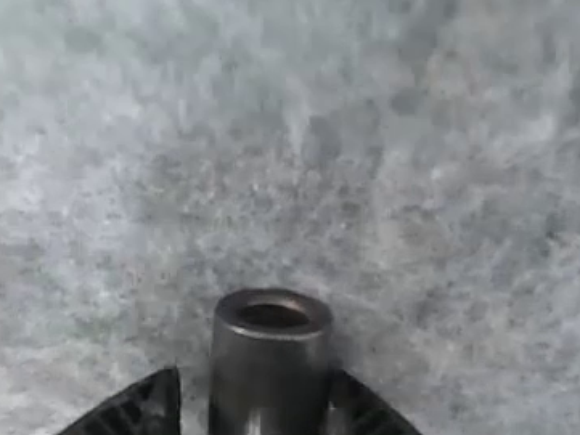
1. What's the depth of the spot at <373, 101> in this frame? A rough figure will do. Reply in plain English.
Maybe 11 cm.
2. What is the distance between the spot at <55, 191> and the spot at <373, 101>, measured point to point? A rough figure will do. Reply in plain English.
I'd say 5 cm.
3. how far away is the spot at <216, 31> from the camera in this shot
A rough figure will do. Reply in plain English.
Around 11 cm.
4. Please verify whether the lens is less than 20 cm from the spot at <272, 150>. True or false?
true
